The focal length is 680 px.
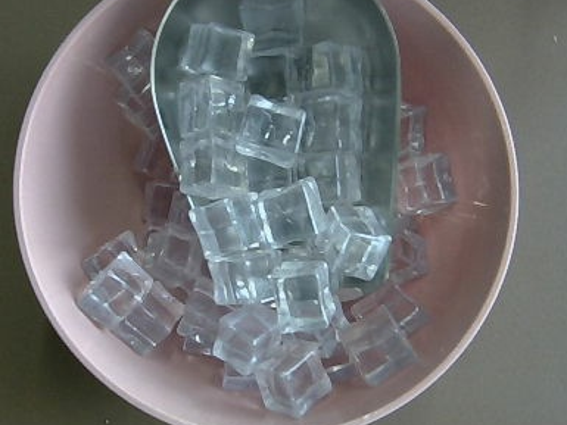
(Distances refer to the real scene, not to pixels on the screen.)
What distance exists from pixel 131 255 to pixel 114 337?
4.1 cm

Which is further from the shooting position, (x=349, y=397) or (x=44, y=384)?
(x=44, y=384)

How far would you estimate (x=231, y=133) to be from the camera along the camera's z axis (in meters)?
0.284

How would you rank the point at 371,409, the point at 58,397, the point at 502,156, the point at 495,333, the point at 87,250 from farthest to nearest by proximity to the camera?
the point at 495,333 > the point at 58,397 > the point at 87,250 > the point at 502,156 > the point at 371,409

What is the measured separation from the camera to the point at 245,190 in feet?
0.930

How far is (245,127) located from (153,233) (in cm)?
7.7

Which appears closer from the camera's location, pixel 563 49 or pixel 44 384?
pixel 44 384

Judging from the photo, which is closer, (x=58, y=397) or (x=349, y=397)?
(x=349, y=397)

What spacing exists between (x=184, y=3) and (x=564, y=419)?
28.7 centimetres

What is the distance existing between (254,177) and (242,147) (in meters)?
0.013

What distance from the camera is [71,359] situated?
0.354 metres

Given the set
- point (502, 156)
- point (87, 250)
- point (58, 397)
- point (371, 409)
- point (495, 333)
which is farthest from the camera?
point (495, 333)

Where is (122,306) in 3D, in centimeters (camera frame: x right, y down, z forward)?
(-6.9, 4.1, 28.7)

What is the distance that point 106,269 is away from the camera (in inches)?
11.54

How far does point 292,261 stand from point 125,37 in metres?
0.123

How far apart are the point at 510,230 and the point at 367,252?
5.7cm

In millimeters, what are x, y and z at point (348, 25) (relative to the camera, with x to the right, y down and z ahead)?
(26, -75, 282)

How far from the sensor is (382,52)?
0.908 feet

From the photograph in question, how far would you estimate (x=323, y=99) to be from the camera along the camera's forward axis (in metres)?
0.289

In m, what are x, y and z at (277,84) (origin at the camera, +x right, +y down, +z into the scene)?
(-0.003, -0.055, 0.296)

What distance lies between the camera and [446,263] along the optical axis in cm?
31.9

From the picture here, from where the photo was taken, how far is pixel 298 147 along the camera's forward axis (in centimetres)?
28.5

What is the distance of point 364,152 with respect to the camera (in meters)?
0.291
